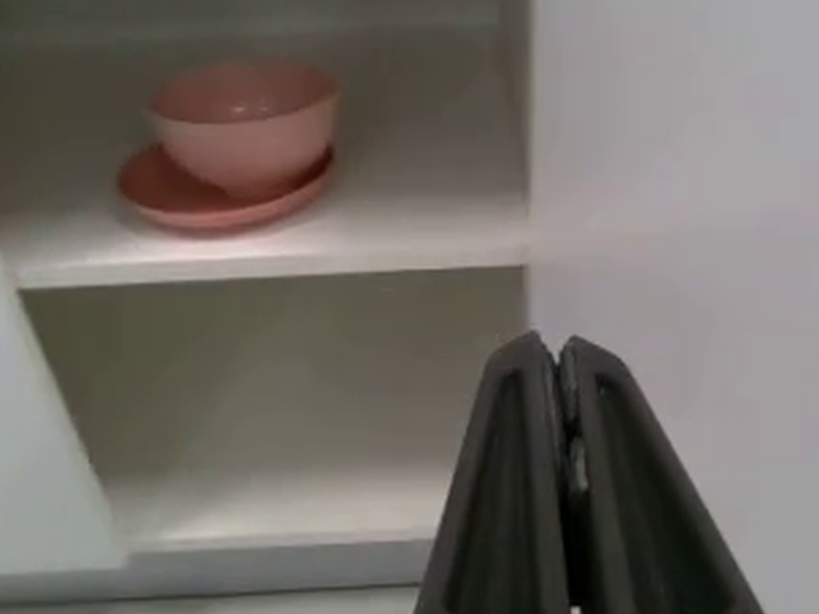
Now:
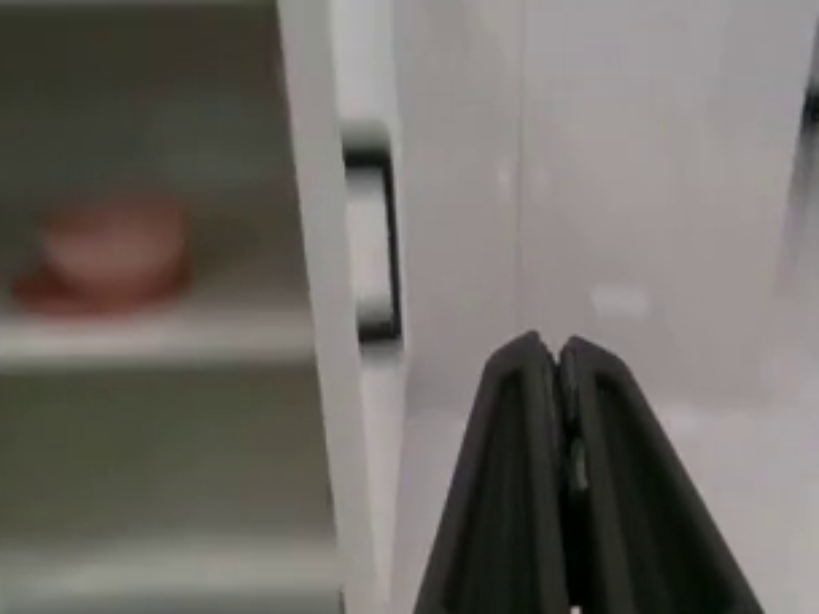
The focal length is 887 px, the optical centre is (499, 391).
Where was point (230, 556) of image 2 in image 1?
[378, 491]
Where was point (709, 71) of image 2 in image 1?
out of view
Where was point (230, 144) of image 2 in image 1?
out of view
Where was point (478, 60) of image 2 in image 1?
out of view
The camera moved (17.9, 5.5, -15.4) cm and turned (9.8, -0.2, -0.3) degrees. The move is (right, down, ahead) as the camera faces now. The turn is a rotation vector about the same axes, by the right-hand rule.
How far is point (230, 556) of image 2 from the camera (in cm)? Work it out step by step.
Match in image 1: (378, 491)
Lens distortion: small
Without the rotation = (378, 491) rotated by (-9.8, 0.2, 0.3) degrees = (376, 648)
Parallax in x = 376 - 230 = 146 px
Pixels from centre = 376 - 499 = -123 px
Depth = (focal length × move right - pixels from centre × move ahead) / parallax = (887 × 17.9 - (-123) × (-15.4)) / 146 = (15877.3 - 1894.2) / 146 = 13983.1 / 146 = 95.8 cm
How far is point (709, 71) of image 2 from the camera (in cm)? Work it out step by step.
Match in image 1: out of view, so can't triangulate
Depth ≈ 131.0 cm
